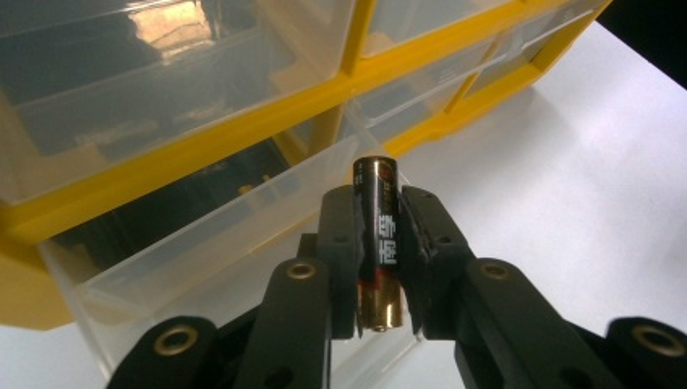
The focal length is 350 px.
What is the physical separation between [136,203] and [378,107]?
0.151 m

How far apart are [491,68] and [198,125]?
0.766 feet

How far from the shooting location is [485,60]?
0.656 feet

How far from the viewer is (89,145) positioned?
0.314 feet

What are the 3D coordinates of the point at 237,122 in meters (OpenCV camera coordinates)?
(-0.037, -0.025, 0.122)

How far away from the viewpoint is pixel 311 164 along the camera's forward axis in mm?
143

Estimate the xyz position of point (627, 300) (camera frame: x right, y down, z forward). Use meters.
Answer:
(0.212, 0.079, 0.260)

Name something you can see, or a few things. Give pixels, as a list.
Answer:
- clear drawer (243,235)

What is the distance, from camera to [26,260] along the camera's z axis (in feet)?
0.318

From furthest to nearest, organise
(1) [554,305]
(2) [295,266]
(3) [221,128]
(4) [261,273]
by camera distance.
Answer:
(1) [554,305] > (4) [261,273] > (3) [221,128] > (2) [295,266]

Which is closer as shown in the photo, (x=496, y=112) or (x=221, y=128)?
(x=221, y=128)

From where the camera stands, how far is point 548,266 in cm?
26.0

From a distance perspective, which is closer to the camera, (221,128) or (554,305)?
(221,128)

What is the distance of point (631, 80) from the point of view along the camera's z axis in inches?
14.79

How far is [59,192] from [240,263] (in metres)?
0.127

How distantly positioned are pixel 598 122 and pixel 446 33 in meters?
0.263

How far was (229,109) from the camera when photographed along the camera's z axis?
0.118 meters

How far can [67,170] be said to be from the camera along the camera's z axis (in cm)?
9.6
